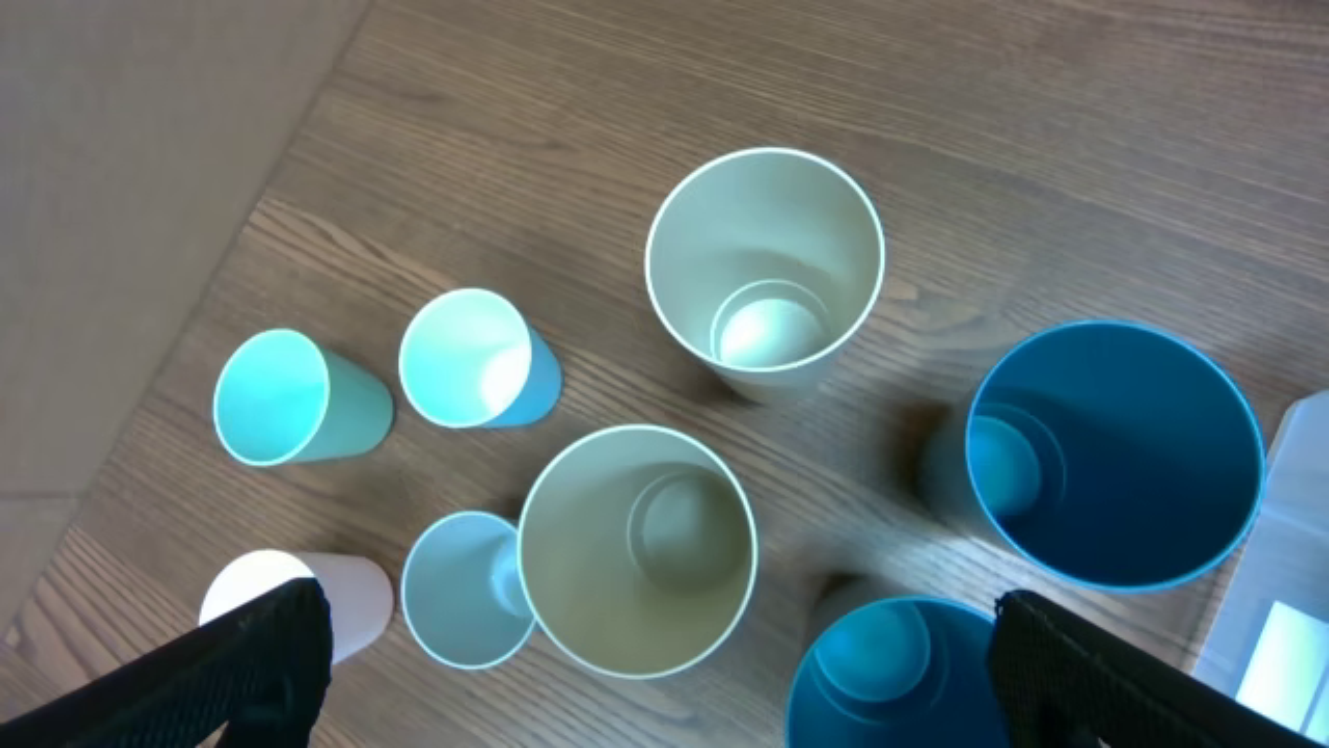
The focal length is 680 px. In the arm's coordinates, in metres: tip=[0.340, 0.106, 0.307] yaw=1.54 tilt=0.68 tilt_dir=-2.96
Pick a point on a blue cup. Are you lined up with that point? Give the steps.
Blue cup: at (1095, 458)
Spot straight below the gripper: (753, 542)
Error right in the picture ≈ 0.159 m
Error up in the picture ≈ 0.041 m
Picture right, in the arm's axes = (cos(yaw), sin(yaw)) = (cos(1.54), sin(1.54)) = (0.031, 1.000)
Picture up, in the arm's axes = (-sin(yaw), cos(yaw)) = (-1.000, 0.031)
Move = error right × picture right + error up × picture up = 0.159 × (0.031, 1.000) + 0.041 × (-1.000, 0.031) = (-0.036, 0.160) m
Goal = tip + move = (0.340, 0.106) + (-0.036, 0.160) = (0.304, 0.266) m
Distance to move = √((-0.036)² + 0.160²) = 0.164 m
Lined up (within 0.02 m)? 0.164 ≥ 0.02, so no
